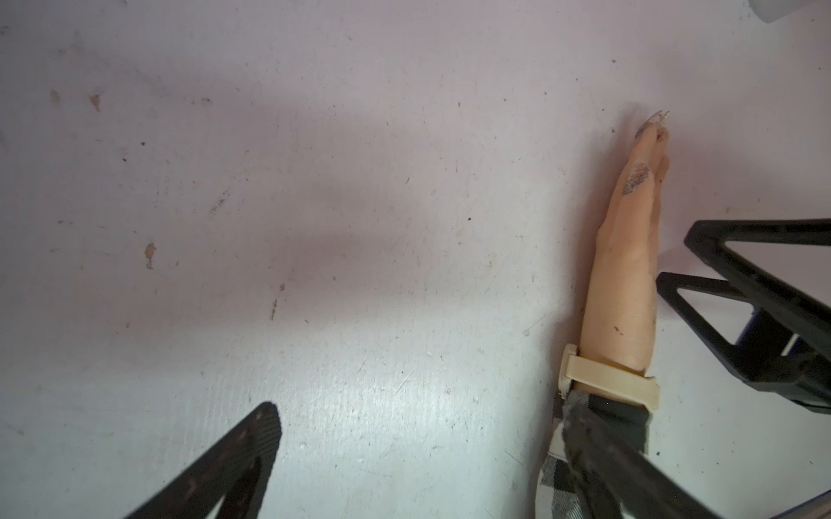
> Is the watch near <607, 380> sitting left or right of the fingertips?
Right, that's it.
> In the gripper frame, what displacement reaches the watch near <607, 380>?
The gripper should go 11.7 cm right, 5.6 cm down and 6.4 cm forward.
